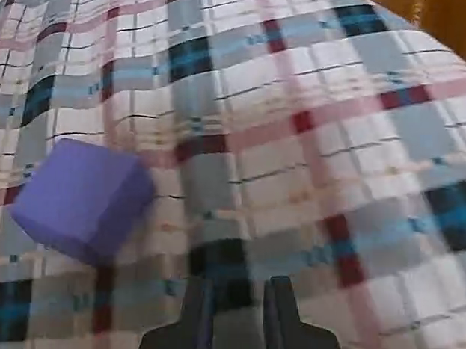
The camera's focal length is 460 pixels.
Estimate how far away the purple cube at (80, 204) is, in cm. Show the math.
Actual size ≈ 4.2 cm
Endpoints: (51, 249), (117, 150)
Size in the image = √((117 − 51)² + (249 − 150)²) = 119 px
Distance = focal length × actual size ÷ size in the image = 460 × 4.2 ÷ 119 = 16.2 cm
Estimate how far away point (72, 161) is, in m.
0.161
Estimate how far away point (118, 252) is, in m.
0.154
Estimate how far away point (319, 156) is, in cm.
15.9
